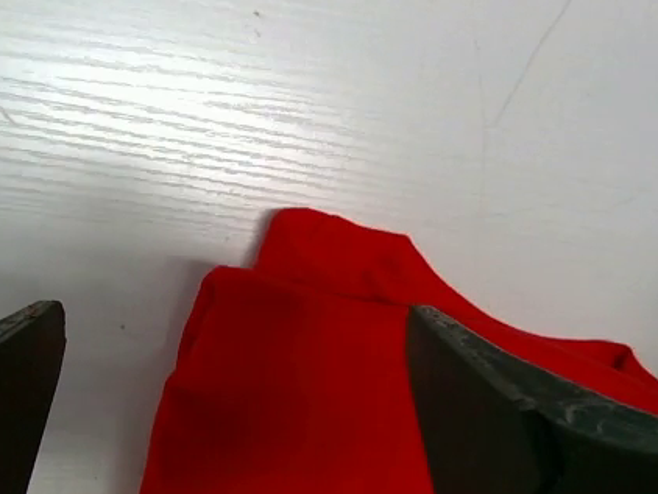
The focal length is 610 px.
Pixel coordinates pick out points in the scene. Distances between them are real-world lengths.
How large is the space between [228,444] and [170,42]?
158 millimetres

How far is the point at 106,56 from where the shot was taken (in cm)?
21.7

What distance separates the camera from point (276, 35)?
0.24 metres

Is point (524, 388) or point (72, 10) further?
point (72, 10)

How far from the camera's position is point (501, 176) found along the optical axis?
0.28m

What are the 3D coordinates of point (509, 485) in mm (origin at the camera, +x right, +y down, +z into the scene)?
(26, 35, 92)

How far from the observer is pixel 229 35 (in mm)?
231

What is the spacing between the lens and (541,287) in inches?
11.44

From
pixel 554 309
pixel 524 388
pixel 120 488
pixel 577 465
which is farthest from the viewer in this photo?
pixel 554 309

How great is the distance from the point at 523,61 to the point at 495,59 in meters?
0.01

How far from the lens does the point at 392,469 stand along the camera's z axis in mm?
268

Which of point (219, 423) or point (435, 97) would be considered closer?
point (219, 423)

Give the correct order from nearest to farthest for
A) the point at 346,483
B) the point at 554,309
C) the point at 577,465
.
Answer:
the point at 577,465
the point at 346,483
the point at 554,309

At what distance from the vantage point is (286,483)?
25.2 cm

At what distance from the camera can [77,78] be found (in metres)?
0.21

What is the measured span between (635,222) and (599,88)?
0.214ft

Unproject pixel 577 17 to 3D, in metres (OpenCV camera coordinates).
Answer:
(0.107, -0.100, 0.280)

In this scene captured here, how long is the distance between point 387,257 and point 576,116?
0.11m

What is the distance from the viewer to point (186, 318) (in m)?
0.24

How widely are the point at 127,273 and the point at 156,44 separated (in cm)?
8.7

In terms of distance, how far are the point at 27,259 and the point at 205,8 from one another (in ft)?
0.38

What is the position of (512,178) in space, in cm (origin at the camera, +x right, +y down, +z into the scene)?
(7.9, -3.0, 27.9)

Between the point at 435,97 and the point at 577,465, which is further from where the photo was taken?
the point at 435,97
